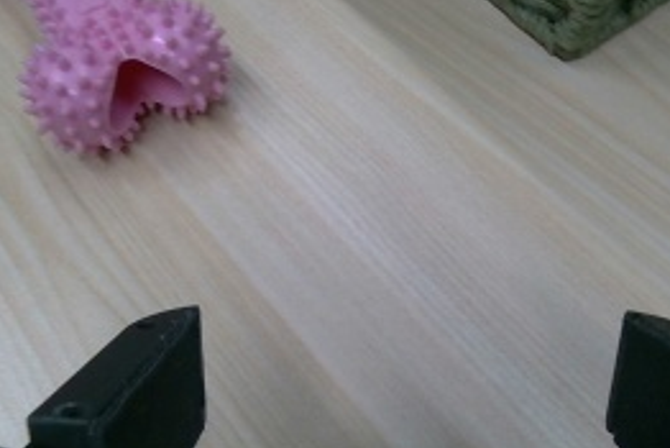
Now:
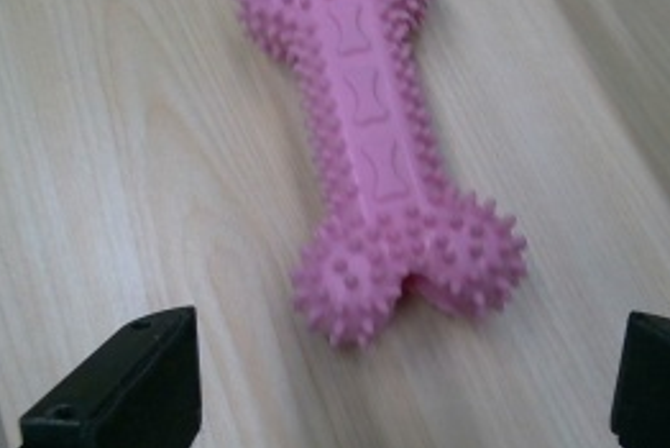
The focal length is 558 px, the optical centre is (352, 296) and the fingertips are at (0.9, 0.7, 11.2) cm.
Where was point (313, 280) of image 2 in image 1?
[36, 81]
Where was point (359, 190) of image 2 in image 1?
[65, 10]
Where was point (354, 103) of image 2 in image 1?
out of view
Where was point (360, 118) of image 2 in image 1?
out of view
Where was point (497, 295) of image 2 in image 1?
[211, 76]
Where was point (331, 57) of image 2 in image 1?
out of view
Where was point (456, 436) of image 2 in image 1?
[218, 210]
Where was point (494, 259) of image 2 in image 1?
[200, 45]
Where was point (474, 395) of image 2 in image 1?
[228, 176]
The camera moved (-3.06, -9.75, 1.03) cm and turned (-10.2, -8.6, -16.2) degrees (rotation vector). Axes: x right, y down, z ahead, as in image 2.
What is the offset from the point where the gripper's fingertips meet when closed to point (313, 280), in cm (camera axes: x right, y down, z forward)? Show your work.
In image 1: (36, 81)
Lens distortion: small
With the camera's turn undone = (36, 81) rotated by (10.2, 8.6, 16.2) degrees = (199, -97)
Shift in y = -97 − 280 = -377 px
Pixels from centre = -97 − 296 = -393 px
Depth = (focal length × move down − pixels from centre × move ahead) / shift = (558 × (-9.75) − (-393) × 1.03) / (-377) = (-5440.5 − (-404.79)) / (-377) = -5035.71 / (-377) = 13.4 cm
Right of the camera = (x − centre x) × depth / focal length = (313 − 352) × 13.4 / 558 = -0.9 cm
Down from the camera = (y − centre y) × depth / focal length = (280 − 296) × 13.4 / 558 = -0.4 cm
Offset = (right, down, depth) − fingertips = (-0.9, -0.4, 13.4) − (0.9, 0.7, 11.2) = (-1.8, -1.1, 2.2) cm
Would the fingertips close on that exact spot? no
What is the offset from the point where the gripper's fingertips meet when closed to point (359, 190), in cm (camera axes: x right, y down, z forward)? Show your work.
In image 1: (65, 10)
Lens distortion: small
With the camera's turn undone = (65, 10) rotated by (10.2, 8.6, 16.2) degrees = (244, -173)
Shift in y = -173 − 190 = -363 px
Pixels from centre = -173 − 296 = -469 px
Depth = (focal length × move down − pixels from centre × move ahead) / shift = (558 × (-9.75) − (-469) × 1.03) / (-363) = (-5440.5 − (-483.07)) / (-363) = -4957.43 / (-363) = 13.7 cm
Right of the camera = (x − centre x) × depth / focal length = (359 − 352) × 13.7 / 558 = 0.2 cm
Down from the camera = (y − centre y) × depth / focal length = (190 − 296) × 13.7 / 558 = -2.6 cm
Offset = (right, down, depth) − fingertips = (0.2, -2.6, 13.7) − (0.9, 0.7, 11.2) = (-0.7, -3.3, 2.5) cm
Would the fingertips close on that exact spot? no
